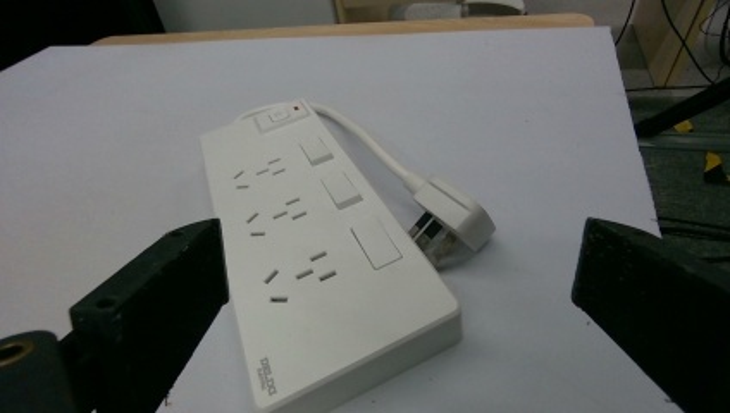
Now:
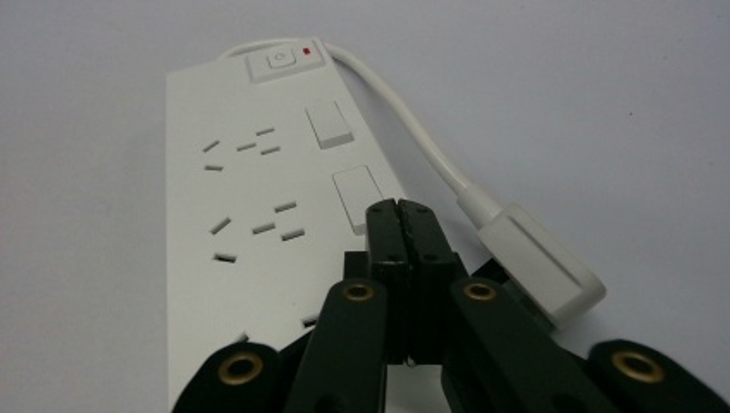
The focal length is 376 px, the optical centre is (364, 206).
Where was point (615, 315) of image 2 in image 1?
[514, 241]
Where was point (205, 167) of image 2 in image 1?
[237, 187]
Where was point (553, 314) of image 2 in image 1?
[458, 230]
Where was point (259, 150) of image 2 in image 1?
[271, 172]
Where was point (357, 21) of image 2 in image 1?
[331, 84]
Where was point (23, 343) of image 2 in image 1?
hidden
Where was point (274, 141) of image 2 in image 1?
[281, 166]
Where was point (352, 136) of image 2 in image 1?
[332, 155]
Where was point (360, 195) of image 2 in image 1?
[340, 188]
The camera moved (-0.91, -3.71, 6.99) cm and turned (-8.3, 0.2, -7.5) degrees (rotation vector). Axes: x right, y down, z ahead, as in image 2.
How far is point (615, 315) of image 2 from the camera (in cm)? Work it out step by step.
In image 1: (514, 241)
Lens distortion: small
With the camera's turn undone = (514, 241) rotated by (8.3, -0.2, 7.5) degrees = (509, 206)
Shift in y = 206 - 315 = -109 px
Pixels from centre = 206 - 206 = 0 px
Depth = (focal length × move down - pixels from centre × move ahead) / shift = (376 × (-3.71) - 0 × 6.99) / (-109) = (-1394.96 - 0) / (-109) = -1394.96 / (-109) = 12.8 cm
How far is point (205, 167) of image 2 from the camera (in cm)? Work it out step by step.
In image 1: (237, 187)
Lens distortion: small
With the camera's turn undone = (237, 187) rotated by (8.3, -0.2, 7.5) degrees = (240, 115)
Shift in y = 115 - 167 = -52 px
Pixels from centre = 115 - 206 = -91 px
Depth = (focal length × move down - pixels from centre × move ahead) / shift = (376 × (-3.71) - (-91) × 6.99) / (-52) = (-1394.96 - (-636.09)) / (-52) = -758.87 / (-52) = 14.6 cm
